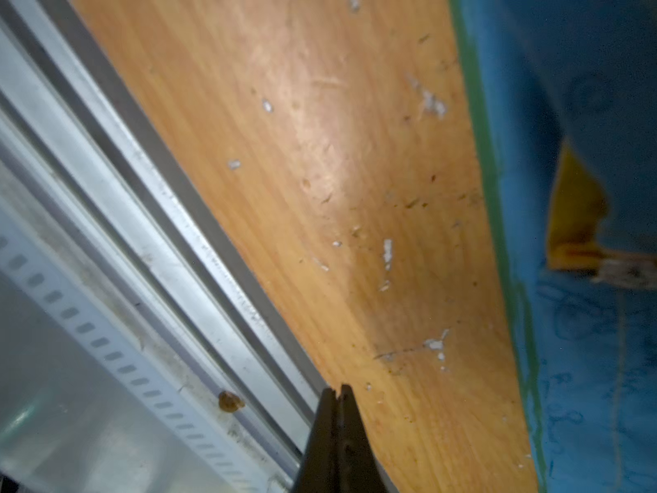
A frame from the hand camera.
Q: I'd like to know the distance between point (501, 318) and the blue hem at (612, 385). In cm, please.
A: Around 4.2 centimetres, point to point.
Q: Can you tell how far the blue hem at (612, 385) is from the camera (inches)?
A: Around 3.8 inches.
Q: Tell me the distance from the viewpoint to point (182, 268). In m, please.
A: Point (182, 268) sits about 0.118 metres away.
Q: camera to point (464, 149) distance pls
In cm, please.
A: About 7.5 centimetres.
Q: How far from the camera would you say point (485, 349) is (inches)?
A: Approximately 4.2 inches.
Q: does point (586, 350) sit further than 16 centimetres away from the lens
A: nope
